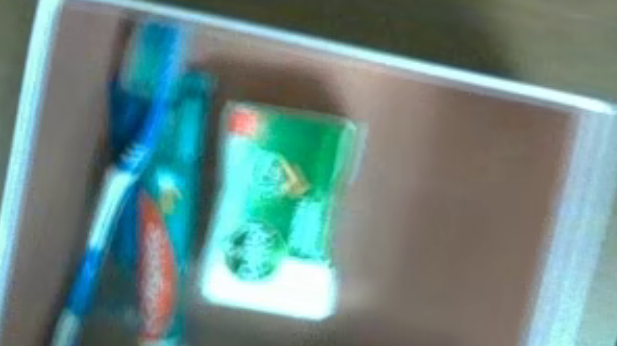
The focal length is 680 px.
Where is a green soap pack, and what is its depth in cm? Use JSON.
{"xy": [288, 146], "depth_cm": 28.6}
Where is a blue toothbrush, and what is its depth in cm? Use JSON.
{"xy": [157, 38], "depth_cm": 29.9}
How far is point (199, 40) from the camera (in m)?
0.312
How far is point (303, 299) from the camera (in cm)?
29.5
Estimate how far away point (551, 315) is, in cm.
24.3
